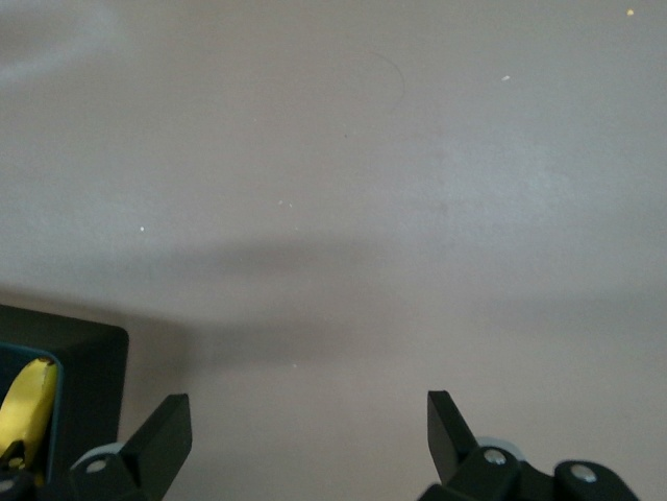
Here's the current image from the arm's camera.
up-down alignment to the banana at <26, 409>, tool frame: down by 3.9 in
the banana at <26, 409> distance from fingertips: 12.9 in
